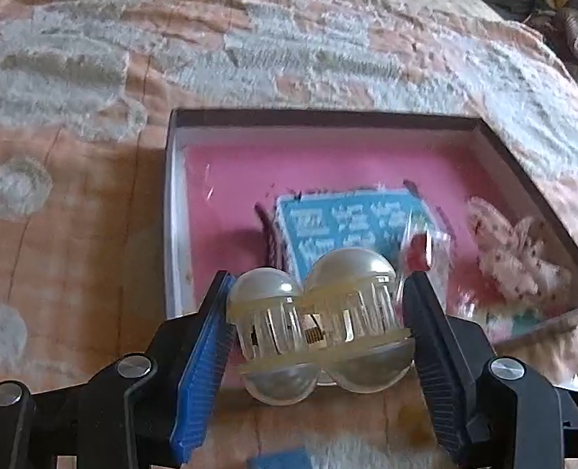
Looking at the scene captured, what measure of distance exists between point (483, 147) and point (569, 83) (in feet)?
1.348

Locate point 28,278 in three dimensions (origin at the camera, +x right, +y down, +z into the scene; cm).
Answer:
(-17.0, 3.3, 25.4)

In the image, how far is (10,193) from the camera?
0.954ft

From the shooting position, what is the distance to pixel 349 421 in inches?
9.41

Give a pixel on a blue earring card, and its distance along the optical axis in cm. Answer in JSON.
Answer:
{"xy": [345, 223], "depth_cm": 32.9}

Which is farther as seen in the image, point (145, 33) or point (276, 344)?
point (145, 33)

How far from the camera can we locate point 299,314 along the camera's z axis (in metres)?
0.105

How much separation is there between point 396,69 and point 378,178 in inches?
8.42

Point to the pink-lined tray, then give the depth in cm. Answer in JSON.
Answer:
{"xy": [363, 126], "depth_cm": 38.4}

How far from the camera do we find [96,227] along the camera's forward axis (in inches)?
11.43

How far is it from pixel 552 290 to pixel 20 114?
47.5 centimetres

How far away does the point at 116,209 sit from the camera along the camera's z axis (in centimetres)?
30.3

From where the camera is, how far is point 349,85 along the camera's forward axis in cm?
47.3

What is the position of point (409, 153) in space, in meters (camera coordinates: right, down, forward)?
(0.113, -0.075, 0.400)

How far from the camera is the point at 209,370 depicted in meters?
0.092

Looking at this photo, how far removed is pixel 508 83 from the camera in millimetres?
569

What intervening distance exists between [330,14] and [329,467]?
602 mm

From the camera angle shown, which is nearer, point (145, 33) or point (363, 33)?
point (145, 33)

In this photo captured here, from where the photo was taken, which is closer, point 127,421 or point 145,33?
point 127,421
